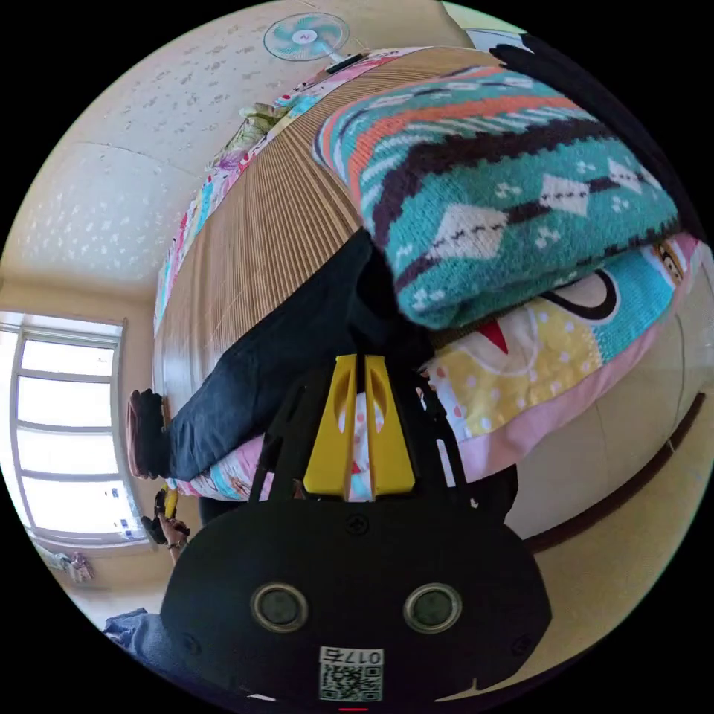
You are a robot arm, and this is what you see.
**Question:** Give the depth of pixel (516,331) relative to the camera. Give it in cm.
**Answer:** About 12.0 cm

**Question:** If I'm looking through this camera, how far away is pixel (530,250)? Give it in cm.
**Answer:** About 7.5 cm

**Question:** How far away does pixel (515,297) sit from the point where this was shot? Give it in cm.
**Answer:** About 11.1 cm

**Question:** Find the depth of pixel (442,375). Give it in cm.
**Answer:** About 14.5 cm

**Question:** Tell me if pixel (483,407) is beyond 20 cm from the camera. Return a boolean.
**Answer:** False

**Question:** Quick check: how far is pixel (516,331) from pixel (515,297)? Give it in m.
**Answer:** About 0.024 m

